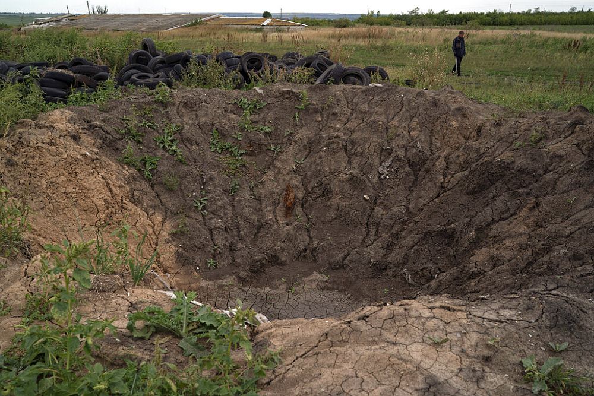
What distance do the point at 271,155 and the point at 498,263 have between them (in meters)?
3.95

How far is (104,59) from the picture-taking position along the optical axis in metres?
12.9

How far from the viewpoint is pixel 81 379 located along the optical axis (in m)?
2.95

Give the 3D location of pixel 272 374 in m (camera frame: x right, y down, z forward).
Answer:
(-0.18, 1.26, 3.37)

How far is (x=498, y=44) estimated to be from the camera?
20.3 meters

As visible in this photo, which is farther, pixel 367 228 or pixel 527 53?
pixel 527 53

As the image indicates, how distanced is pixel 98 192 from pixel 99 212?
293mm

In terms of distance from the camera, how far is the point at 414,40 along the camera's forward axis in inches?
847

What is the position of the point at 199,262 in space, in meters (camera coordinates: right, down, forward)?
(-1.26, 0.83, 6.12)

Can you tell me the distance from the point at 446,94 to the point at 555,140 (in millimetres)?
2182

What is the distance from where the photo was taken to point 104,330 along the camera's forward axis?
3.53 m

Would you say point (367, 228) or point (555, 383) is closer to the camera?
point (555, 383)

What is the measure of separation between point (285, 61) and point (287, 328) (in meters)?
8.64

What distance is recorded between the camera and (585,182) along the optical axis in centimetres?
534

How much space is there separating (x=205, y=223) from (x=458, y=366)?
4132 millimetres

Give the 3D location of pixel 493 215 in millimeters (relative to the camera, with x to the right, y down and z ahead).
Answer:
(2334, 205, 5621)

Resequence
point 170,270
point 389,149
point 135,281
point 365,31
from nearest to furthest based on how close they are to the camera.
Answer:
point 135,281 < point 170,270 < point 389,149 < point 365,31

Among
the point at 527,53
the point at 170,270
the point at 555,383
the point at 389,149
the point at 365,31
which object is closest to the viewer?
the point at 555,383

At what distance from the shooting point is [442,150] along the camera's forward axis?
7113 mm

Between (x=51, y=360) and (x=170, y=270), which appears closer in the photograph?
(x=51, y=360)

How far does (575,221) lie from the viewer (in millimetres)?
4793

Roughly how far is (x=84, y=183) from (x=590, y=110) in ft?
26.7

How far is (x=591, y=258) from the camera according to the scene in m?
4.24
